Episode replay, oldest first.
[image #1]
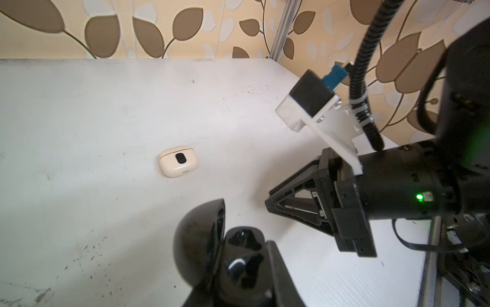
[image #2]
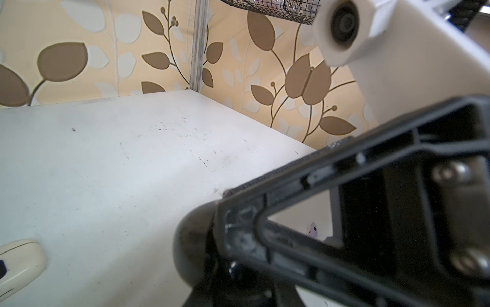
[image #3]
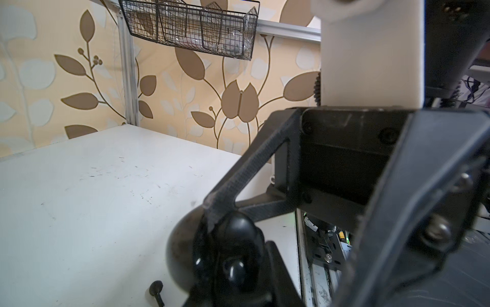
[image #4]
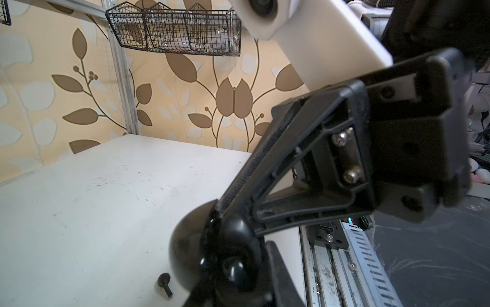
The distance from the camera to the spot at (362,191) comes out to 89 mm.
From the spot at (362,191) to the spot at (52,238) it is 459 mm.
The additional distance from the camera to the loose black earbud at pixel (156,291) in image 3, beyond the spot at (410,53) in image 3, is 147 mm.
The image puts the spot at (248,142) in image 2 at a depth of 495 mm.
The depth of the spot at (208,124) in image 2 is 529 mm.
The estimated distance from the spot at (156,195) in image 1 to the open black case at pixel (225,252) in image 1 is 191 mm.
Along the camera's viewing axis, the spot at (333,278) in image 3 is 289 mm out.
